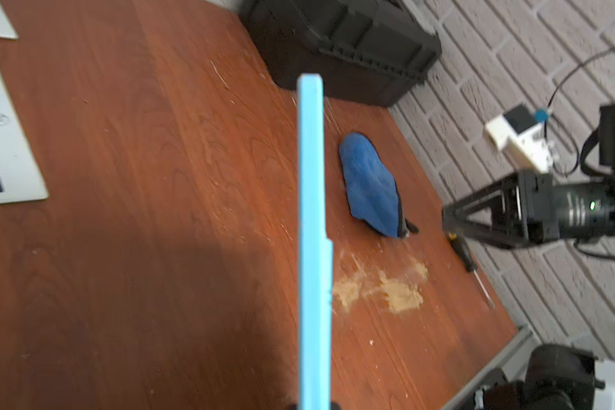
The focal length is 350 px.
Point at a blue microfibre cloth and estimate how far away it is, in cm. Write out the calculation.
Pixel: (372, 191)
Opposite edges: (345, 136), (391, 236)
Span in pixels = √((391 − 345)² + (236 − 136)²) = 110 px
Real span ≈ 17.5 cm
Depth = focal length × real span ÷ span in pixels = 350 × 17.5 ÷ 110 = 55.7 cm
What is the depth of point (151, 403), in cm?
26.3
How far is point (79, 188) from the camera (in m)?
0.31
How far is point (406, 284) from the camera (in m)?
0.53
